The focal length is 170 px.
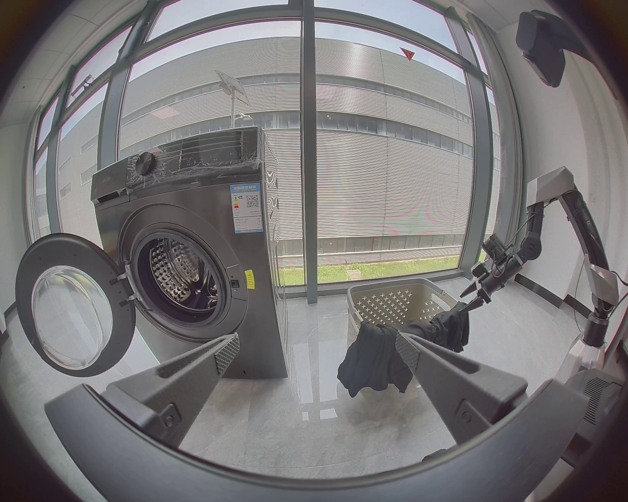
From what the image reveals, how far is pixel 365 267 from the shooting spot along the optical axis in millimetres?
1218

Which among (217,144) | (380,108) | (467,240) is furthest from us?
(467,240)

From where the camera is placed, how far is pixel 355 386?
425 millimetres

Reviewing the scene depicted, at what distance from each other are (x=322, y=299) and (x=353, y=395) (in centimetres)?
69.4

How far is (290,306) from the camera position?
1045 millimetres

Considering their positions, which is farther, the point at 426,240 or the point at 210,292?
the point at 426,240

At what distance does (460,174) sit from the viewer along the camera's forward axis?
1048mm

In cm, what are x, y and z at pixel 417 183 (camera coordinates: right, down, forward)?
(73.1, -48.0, 103.9)

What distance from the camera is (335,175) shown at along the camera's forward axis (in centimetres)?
97.0

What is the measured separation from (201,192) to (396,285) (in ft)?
2.345

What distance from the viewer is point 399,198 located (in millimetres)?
1064

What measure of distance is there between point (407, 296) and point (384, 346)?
37.0 cm

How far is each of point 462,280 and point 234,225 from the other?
178.0 centimetres

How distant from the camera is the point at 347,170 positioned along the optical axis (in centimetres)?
96.5

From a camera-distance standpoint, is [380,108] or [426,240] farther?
[426,240]

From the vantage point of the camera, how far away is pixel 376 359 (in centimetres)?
38.3

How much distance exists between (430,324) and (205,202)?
68.5 centimetres

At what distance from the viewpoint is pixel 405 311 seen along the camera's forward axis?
684 millimetres

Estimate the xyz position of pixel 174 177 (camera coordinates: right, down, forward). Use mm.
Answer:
(-313, -165, 296)

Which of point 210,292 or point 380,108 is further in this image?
point 380,108

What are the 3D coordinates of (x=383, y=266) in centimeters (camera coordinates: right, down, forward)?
(52.8, 11.6, 123.5)

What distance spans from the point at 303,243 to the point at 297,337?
515 millimetres

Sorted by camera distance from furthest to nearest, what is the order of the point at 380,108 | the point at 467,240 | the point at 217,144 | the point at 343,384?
the point at 467,240, the point at 380,108, the point at 343,384, the point at 217,144
